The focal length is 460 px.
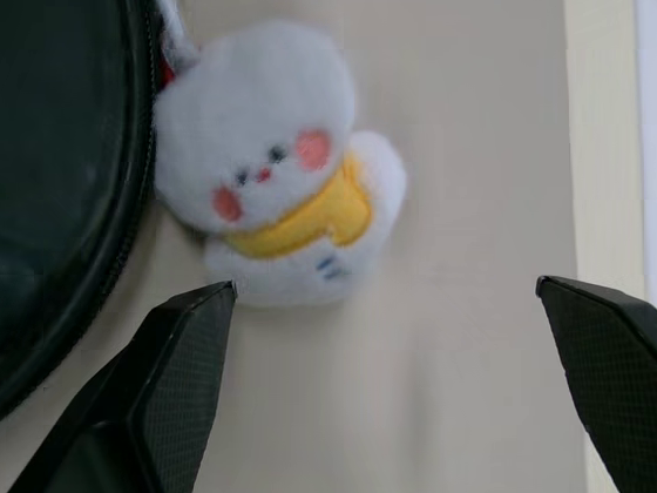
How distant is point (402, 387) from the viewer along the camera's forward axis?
0.205 metres

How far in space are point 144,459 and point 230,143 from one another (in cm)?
8.0

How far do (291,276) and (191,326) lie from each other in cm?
6.1

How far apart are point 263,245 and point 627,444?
0.095m

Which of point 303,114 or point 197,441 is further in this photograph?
point 303,114

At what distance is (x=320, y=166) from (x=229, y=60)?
3.6 cm

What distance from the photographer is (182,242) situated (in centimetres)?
14.6

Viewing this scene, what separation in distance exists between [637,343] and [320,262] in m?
0.086

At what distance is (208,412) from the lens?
8.7 centimetres

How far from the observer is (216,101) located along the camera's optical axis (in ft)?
0.397

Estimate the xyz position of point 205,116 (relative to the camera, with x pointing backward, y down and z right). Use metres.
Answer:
(-0.121, -0.034, -0.032)

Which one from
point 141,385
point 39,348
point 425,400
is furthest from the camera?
point 425,400

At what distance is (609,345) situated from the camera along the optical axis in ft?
0.250

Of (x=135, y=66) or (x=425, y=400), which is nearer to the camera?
(x=135, y=66)

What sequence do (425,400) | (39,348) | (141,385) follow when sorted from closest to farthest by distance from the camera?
1. (141,385)
2. (39,348)
3. (425,400)

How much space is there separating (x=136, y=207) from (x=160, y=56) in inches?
1.68

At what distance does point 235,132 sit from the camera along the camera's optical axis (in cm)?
12.0

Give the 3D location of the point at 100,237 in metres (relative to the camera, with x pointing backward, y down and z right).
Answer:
(-0.122, -0.002, -0.060)

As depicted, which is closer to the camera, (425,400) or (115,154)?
(115,154)

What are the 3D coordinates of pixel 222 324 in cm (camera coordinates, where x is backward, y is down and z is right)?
(-9.8, 1.7, -2.2)

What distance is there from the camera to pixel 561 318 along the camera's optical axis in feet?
0.313

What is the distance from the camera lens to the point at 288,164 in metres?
0.121

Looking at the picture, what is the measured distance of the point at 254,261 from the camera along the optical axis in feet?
0.446
